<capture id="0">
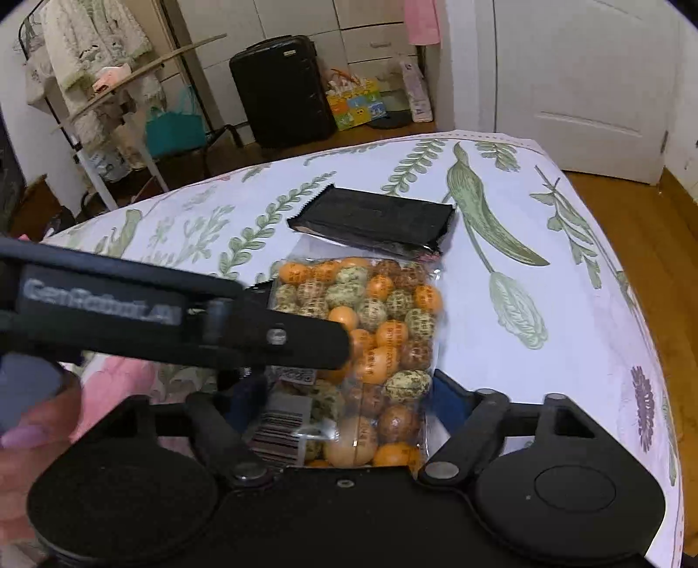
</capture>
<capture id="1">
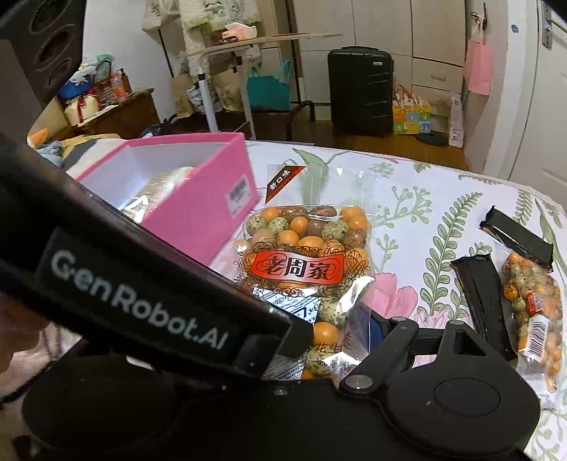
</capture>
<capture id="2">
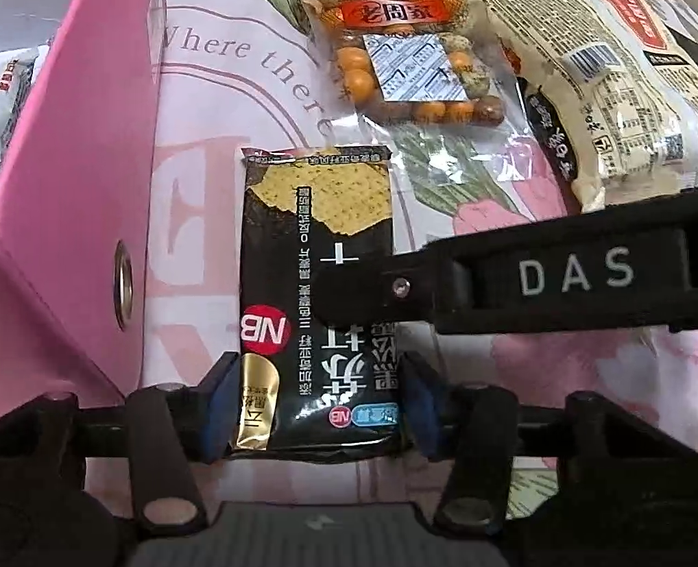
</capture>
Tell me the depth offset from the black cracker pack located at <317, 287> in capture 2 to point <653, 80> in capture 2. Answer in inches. ~2.6 inches.
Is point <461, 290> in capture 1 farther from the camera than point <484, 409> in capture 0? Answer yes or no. Yes.
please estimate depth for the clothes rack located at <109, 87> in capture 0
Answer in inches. ~23.5 inches.
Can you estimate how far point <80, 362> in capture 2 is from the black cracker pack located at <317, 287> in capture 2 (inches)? ~3.1 inches.
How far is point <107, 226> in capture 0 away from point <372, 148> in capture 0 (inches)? ~16.7 inches.
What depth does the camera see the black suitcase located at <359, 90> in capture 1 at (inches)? ~48.7 inches.
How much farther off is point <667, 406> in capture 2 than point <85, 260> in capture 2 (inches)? ~3.4 inches.
